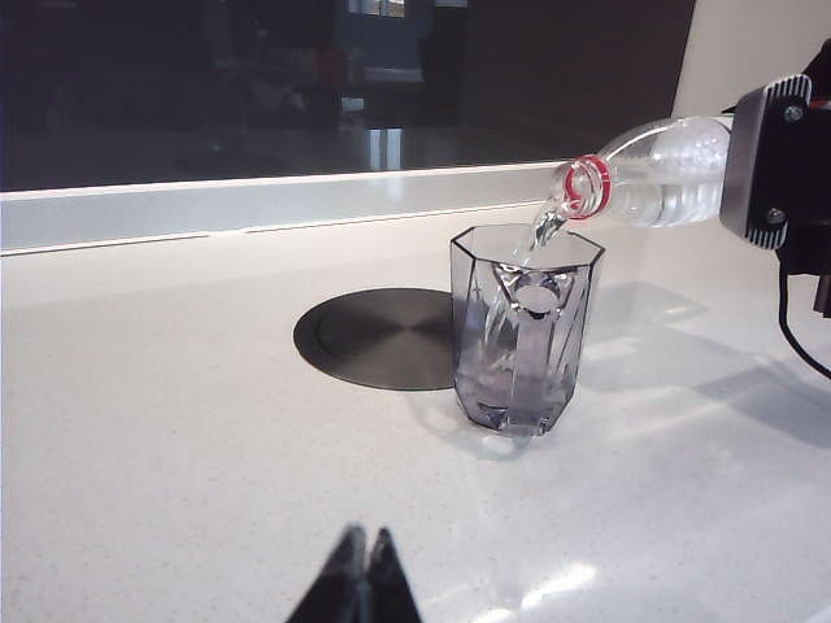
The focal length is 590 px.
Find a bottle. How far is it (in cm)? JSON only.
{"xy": [658, 175], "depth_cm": 31.0}
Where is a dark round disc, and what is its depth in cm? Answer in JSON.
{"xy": [377, 338], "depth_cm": 43.5}
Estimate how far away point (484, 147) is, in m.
0.778
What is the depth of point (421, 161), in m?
0.742
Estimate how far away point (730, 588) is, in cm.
24.3
